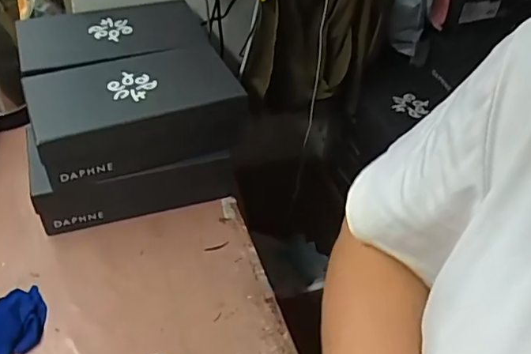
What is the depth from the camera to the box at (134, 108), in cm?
81.0
